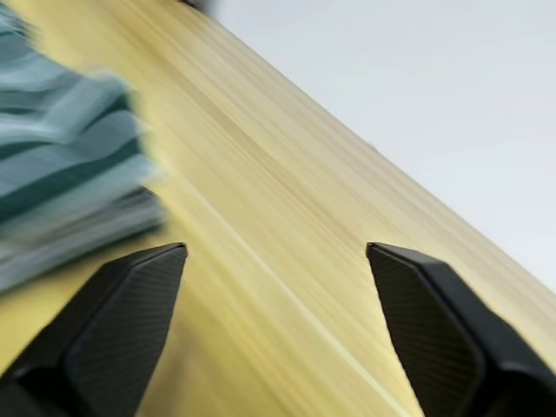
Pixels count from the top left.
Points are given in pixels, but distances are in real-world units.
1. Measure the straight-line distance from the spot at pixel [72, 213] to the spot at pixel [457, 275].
15.8 centimetres
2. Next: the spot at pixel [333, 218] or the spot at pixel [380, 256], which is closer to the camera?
the spot at pixel [380, 256]
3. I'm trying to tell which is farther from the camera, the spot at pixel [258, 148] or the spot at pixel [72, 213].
the spot at pixel [258, 148]
